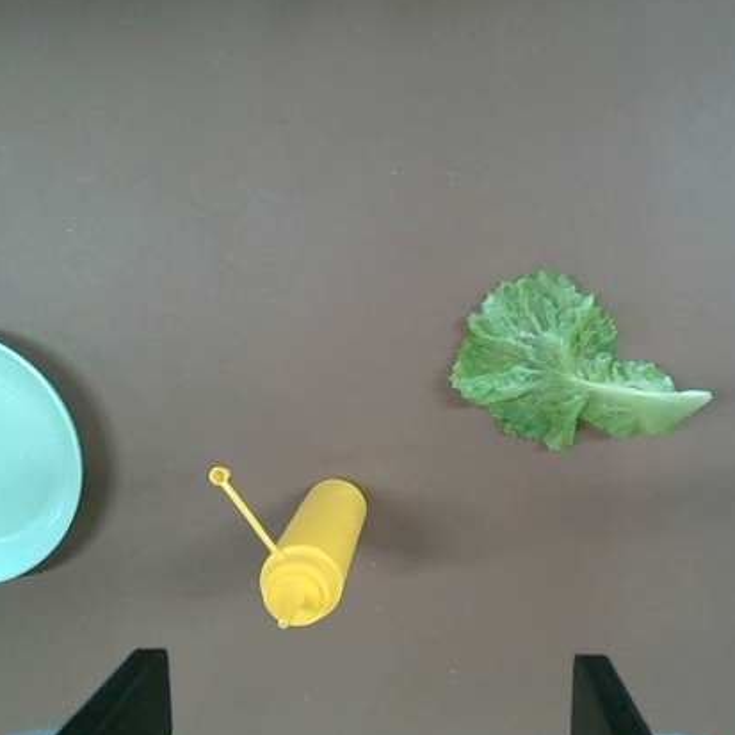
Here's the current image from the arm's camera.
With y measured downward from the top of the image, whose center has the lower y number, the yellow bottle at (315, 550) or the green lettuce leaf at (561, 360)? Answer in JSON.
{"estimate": "the green lettuce leaf"}
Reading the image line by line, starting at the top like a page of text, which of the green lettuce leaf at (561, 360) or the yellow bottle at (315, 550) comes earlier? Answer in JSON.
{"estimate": "the green lettuce leaf"}
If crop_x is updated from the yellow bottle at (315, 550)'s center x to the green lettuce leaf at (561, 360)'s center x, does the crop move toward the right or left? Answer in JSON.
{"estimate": "right"}
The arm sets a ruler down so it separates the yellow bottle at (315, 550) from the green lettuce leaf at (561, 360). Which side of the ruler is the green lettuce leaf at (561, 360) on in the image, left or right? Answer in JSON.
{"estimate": "right"}
